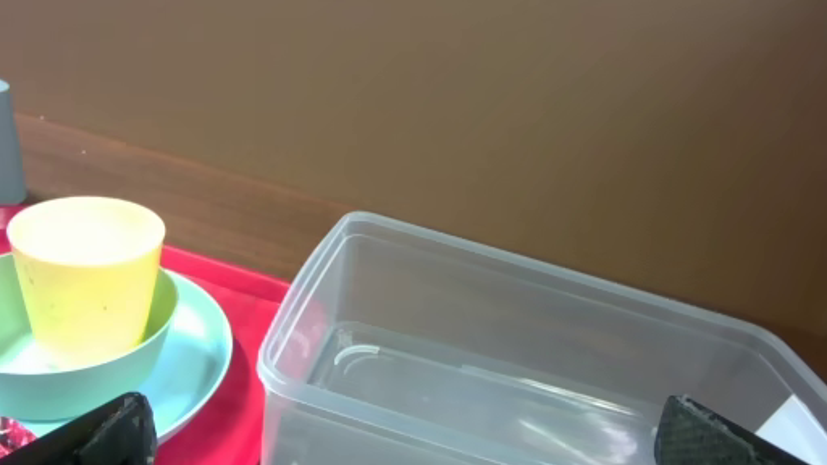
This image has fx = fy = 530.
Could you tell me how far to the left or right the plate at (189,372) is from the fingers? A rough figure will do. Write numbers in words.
left: thirteen centimetres
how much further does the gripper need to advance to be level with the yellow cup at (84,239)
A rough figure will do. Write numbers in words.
eighteen centimetres
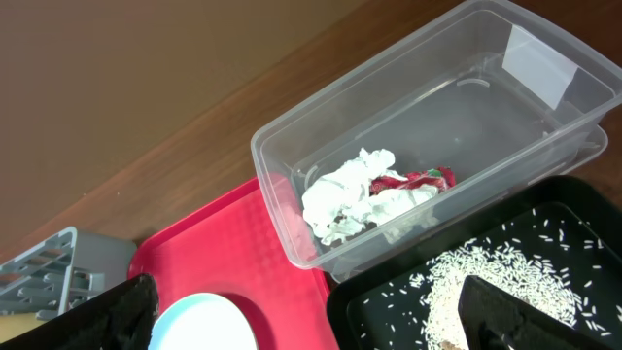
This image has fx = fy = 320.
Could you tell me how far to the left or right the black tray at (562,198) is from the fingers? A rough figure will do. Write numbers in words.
right: twenty-five centimetres
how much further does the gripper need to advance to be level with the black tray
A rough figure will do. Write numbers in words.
twenty centimetres
